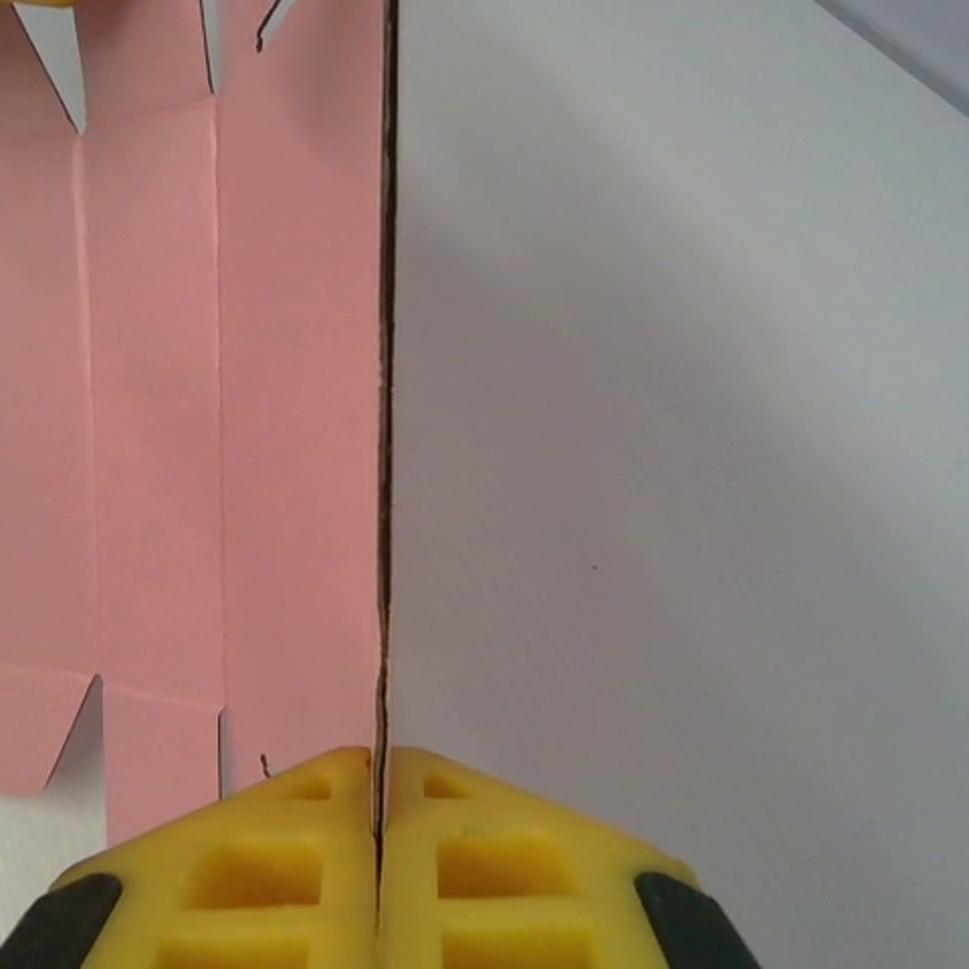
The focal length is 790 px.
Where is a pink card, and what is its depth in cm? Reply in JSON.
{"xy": [49, 378], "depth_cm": 18.8}
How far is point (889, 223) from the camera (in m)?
0.360
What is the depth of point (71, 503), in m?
0.189
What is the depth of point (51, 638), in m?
0.195
